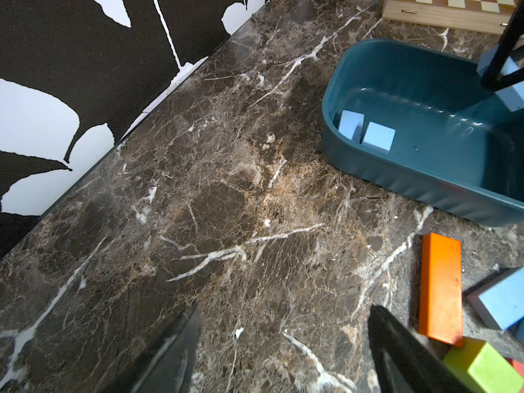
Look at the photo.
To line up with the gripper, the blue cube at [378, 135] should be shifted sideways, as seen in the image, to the left.
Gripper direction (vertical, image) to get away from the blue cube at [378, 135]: down.
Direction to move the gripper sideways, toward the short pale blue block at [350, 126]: right.
